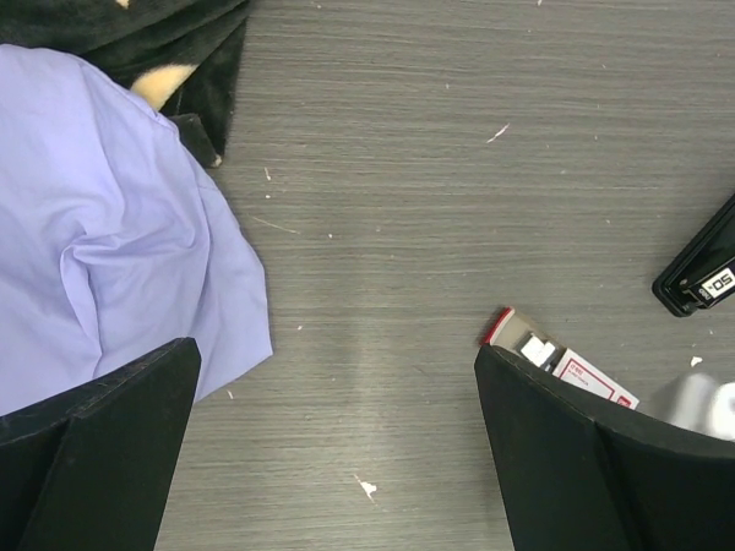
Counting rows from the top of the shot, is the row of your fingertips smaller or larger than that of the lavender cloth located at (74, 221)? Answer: larger
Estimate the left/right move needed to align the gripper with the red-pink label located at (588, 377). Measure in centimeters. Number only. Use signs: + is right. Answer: 18.8
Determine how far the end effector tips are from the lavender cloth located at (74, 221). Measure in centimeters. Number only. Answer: 21.8
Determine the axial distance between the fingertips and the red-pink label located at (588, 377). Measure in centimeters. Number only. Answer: 10.2
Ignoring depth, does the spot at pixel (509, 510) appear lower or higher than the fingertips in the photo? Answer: lower
